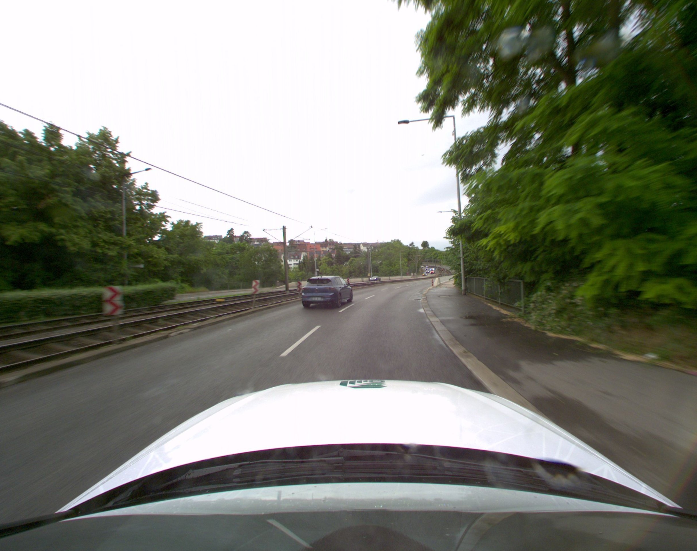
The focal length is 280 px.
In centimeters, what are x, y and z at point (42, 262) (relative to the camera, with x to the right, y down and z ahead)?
(-2348, -101, 2225)

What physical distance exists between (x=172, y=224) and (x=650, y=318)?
148 ft

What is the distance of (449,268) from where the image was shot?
59.5ft

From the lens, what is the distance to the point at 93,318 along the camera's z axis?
12431 millimetres

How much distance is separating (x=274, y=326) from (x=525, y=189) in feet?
23.5

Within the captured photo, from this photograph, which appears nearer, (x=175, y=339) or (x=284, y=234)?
(x=175, y=339)

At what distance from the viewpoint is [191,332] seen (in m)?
7.67

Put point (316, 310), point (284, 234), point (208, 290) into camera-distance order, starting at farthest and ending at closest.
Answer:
point (208, 290) → point (284, 234) → point (316, 310)

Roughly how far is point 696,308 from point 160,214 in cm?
4071

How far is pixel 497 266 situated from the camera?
396 inches

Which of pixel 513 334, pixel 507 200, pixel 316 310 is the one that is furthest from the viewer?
pixel 316 310

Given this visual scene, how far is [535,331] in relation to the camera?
6.19 metres

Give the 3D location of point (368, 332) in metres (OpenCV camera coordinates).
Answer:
(0.53, 1.48, 7.24)

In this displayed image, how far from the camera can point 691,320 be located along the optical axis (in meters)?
3.92

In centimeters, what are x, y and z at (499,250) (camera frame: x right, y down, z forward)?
(413, -68, 738)

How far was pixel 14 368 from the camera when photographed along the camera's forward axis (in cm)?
553

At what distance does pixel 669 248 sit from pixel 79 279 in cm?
3206

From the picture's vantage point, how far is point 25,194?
21.4 metres

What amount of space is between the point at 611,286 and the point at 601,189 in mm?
2681

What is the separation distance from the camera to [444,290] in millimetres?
20185

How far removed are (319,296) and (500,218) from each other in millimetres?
7860

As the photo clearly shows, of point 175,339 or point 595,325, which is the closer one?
point 595,325

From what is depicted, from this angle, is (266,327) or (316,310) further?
(316,310)
